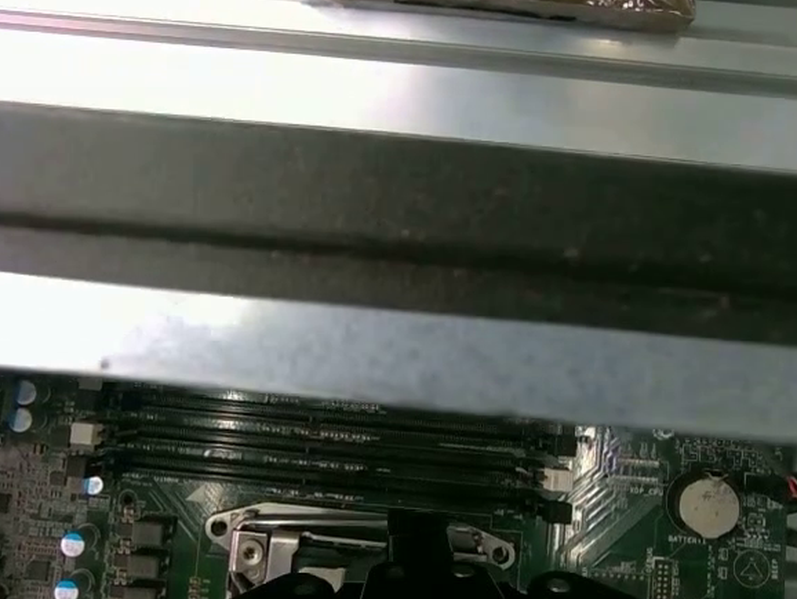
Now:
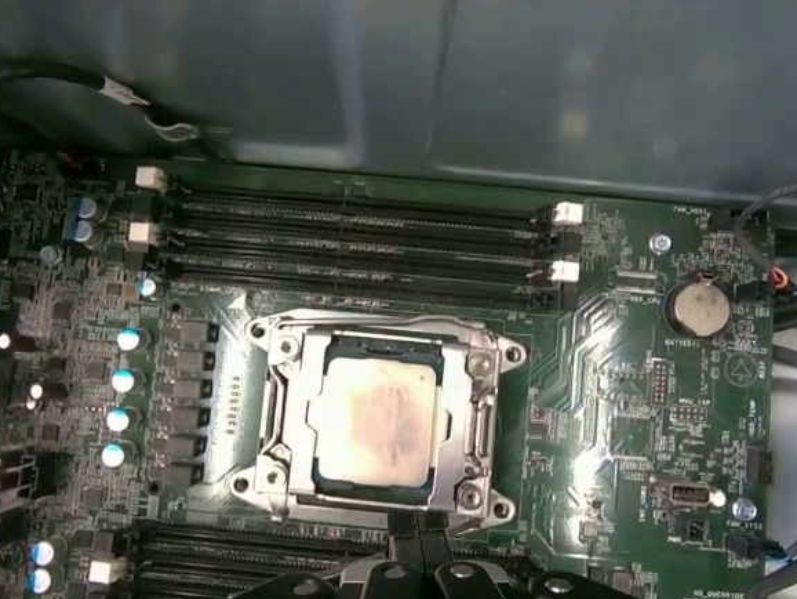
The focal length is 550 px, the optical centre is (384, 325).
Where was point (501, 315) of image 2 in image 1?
[487, 510]
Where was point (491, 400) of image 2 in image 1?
out of view
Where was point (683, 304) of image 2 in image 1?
[688, 502]
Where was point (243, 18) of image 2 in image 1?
hidden
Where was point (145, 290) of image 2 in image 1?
[91, 489]
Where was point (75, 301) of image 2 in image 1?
[15, 492]
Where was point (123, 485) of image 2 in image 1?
out of view
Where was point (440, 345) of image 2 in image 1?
hidden
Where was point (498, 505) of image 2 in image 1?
out of view
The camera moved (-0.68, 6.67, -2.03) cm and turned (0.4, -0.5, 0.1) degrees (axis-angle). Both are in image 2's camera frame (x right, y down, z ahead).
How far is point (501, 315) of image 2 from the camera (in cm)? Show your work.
Match in image 1: (487, 510)
Lens distortion: small
With the camera's turn undone = (487, 510) rotated by (-0.4, 0.5, -0.1) degrees = (493, 514)
Disparity in y = 514 - 315 = 199 px
Pixels from centre = 514 - 325 = 189 px
Depth = (focal length * move down - pixels from centre * move ahead) / disparity = (550 * 6.67 - 189 * (-2.03)) / 199 = (3668.5 - (-383.67)) / 199 = 4052.17 / 199 = 20.4 cm
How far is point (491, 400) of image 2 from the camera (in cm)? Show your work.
Match in image 1: out of view, so can't triangulate
Depth ~ 19.4 cm
